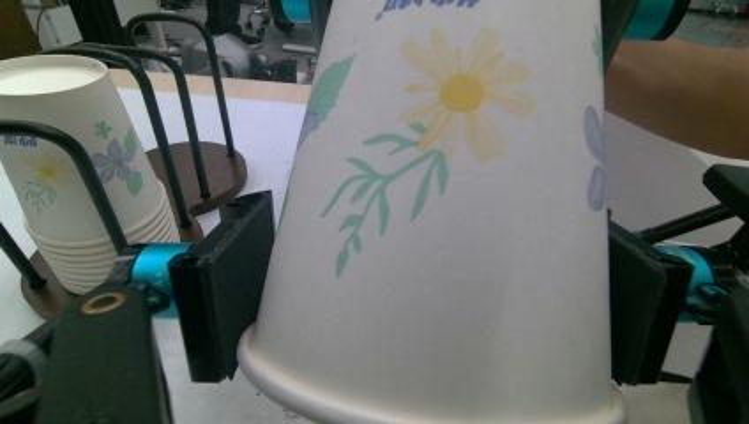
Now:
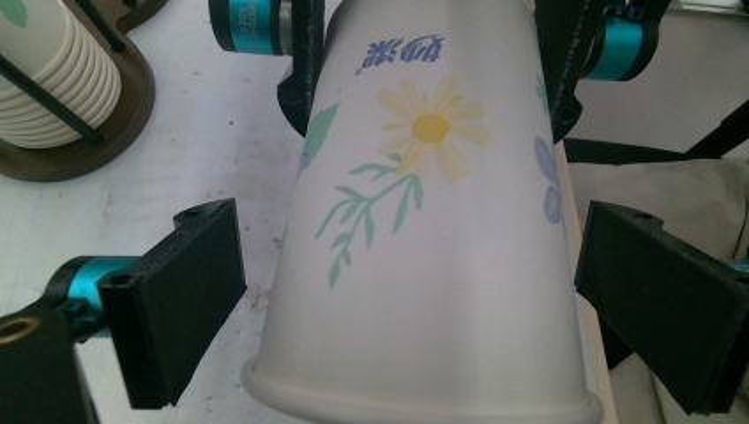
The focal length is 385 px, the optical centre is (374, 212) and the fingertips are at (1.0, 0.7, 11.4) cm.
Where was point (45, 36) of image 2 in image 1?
[144, 205]
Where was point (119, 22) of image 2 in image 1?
[192, 208]
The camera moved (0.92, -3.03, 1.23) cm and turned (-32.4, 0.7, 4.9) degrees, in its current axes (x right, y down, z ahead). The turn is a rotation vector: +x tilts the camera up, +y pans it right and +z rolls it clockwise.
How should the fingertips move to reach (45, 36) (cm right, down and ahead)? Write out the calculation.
In image 1: (144, 205)
Lens distortion: small
Corrected for the turn = (144, 205) rotated by (32.4, -0.7, -4.9) degrees = (85, -16)
Disparity in y = -16 - 36 = -52 px
Pixels from centre = -16 - 212 = -228 px
Depth = (focal length * move down - pixels from centre * move ahead) / disparity = (385 * (-3.03) - (-228) * 1.23) / (-52) = (-1166.55 - (-280.44)) / (-52) = -886.11 / (-52) = 17.0 cm
Right of the camera: about -14.7 cm
Down from the camera: about -7.9 cm
From the fingertips = (right, down, depth) - fingertips = (-14.7, -7.9, 17.0) - (1.0, 0.7, 11.4) = (-15.7, -8.6, 5.6) cm
Between the fingers? no
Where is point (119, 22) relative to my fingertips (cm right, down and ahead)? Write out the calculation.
In image 1: (192, 208)
Lens distortion: small, but the shift is too small to rely on once the turn is undone
Depth: about 24.6 cm
Right of the camera: about -16.5 cm
Down from the camera: about -12.3 cm
From the fingertips = (right, down, depth) - fingertips = (-16.5, -12.3, 24.6) - (1.0, 0.7, 11.4) = (-17.5, -13.0, 13.2) cm
Between the fingers? no
